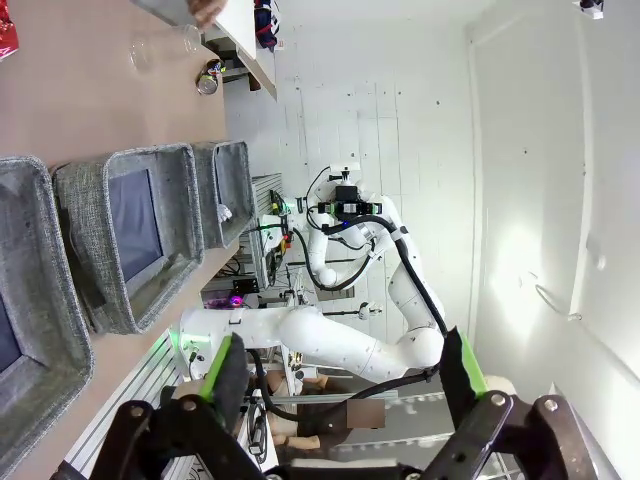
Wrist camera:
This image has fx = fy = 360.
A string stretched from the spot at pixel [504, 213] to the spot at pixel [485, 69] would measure 134 cm.
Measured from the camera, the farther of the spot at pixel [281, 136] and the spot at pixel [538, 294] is the spot at pixel [281, 136].
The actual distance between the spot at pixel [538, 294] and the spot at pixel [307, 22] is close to 311 cm.
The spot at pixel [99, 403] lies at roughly 39 cm from the camera.
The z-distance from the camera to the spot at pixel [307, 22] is 299 cm.
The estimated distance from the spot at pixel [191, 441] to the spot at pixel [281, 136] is 350 cm.
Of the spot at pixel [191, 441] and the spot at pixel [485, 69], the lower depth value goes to the spot at pixel [191, 441].
